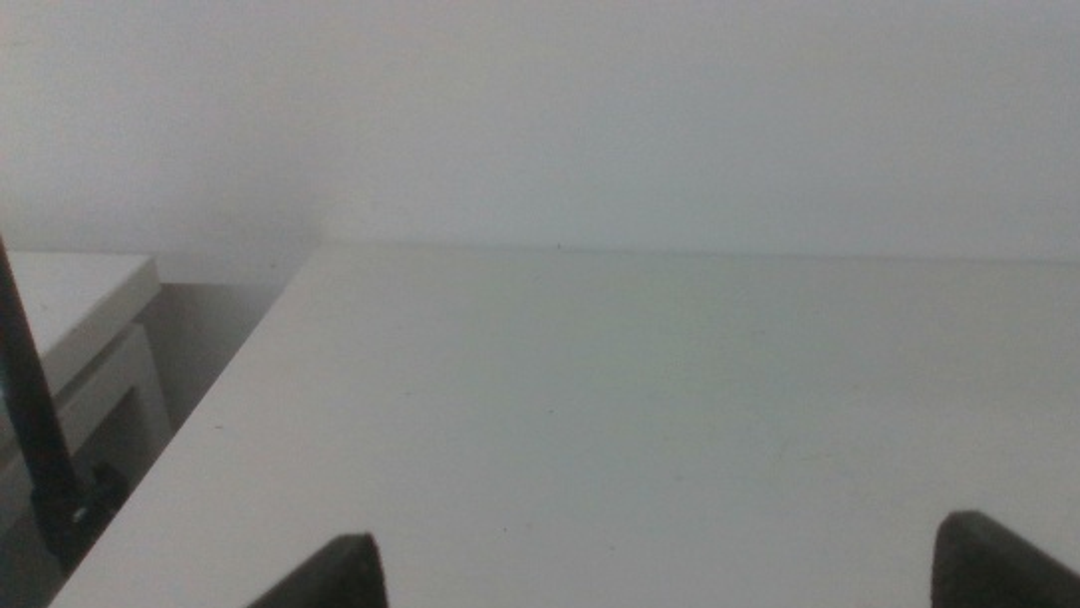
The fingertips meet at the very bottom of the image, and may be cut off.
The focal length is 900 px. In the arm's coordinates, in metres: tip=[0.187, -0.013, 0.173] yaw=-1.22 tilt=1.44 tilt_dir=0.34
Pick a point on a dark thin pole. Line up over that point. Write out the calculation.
Dark thin pole: pixel (40, 417)
Spot straight below the gripper: below the picture
Gap right in the picture ≈ -0.257 m
Gap up in the picture ≈ 0.247 m
Picture right, in the arm's axes = (cos(yaw), sin(yaw)) = (cos(-1.22), sin(-1.22)) = (0.344, -0.939)
Picture up, in the arm's axes = (-sin(yaw), cos(yaw)) = (0.939, 0.344)
Move = gap right × picture right + gap up × picture up = -0.257 × (0.344, -0.939) + 0.247 × (0.939, 0.344) = (0.144, 0.326) m
Target = tip + move = (0.187, -0.013) + (0.144, 0.326) = (0.331, 0.313) m
Length of the move = √(0.144² + 0.326²) = 0.356 m
Lined up before moving (within 0.02 m)? 0.356 ≥ 0.02, so no
